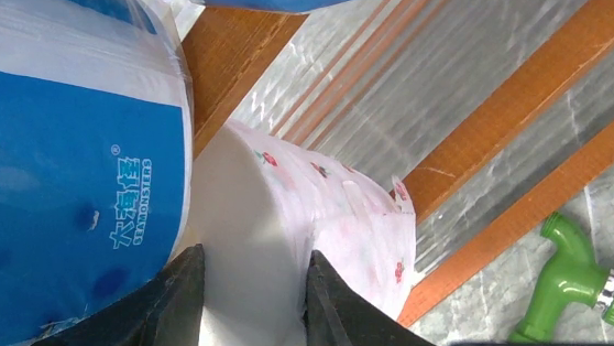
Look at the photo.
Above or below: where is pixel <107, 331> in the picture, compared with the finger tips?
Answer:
below
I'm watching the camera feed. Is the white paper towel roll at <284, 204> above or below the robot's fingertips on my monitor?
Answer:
above
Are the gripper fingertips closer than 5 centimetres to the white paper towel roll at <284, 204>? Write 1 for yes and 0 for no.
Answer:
1
